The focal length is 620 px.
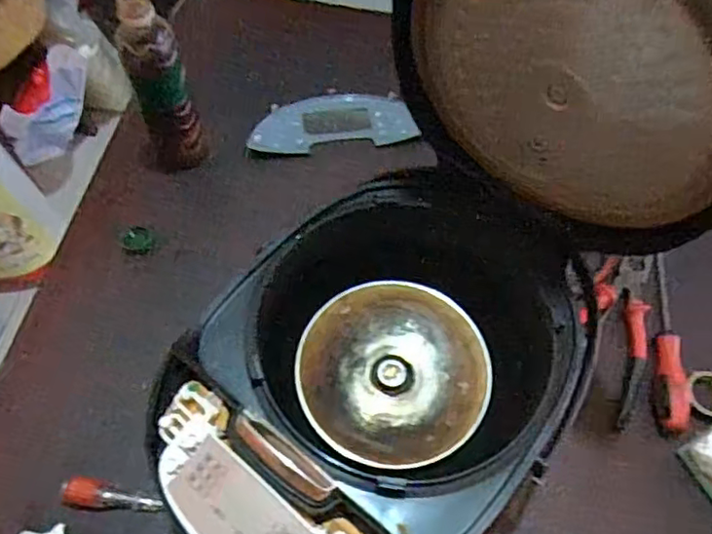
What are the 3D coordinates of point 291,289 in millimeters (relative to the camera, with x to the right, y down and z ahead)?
(-60, 22, 584)

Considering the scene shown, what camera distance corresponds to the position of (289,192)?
0.78m

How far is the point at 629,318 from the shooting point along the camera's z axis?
65.4 centimetres

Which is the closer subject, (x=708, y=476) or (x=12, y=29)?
(x=708, y=476)

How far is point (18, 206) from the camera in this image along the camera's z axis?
130.2cm

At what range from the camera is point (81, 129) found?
167.3 centimetres

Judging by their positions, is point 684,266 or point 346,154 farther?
point 684,266

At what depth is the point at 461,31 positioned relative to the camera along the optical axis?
43.1cm

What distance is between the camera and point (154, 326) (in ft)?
2.24

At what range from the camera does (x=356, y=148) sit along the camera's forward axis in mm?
778

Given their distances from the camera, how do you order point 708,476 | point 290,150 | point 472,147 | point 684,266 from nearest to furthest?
point 472,147 < point 708,476 < point 290,150 < point 684,266

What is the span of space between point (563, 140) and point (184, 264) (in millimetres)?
445

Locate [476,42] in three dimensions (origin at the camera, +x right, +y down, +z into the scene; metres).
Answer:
(0.084, -0.157, 0.431)

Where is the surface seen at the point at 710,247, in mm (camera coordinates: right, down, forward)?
(515, -28, 892)

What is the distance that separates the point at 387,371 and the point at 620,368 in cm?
25.1

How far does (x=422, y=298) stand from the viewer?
0.61 meters

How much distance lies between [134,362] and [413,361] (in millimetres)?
302

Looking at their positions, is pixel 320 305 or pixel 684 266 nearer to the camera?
pixel 320 305

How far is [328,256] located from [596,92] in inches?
11.50

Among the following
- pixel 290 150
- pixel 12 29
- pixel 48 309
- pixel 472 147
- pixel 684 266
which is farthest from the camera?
pixel 12 29

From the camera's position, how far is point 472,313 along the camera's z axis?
57.7 centimetres

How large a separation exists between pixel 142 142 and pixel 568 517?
1.953 ft

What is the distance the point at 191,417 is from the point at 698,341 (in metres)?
0.77
